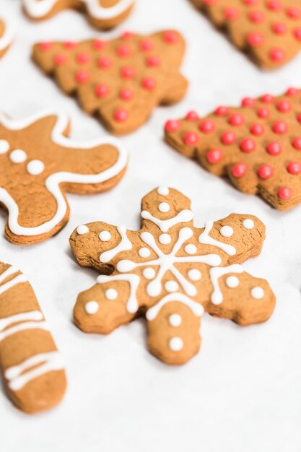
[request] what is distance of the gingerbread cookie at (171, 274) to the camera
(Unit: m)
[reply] It's roughly 0.374 metres from the lens.
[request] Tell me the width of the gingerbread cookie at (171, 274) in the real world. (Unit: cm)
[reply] My estimate is 7.6 centimetres.
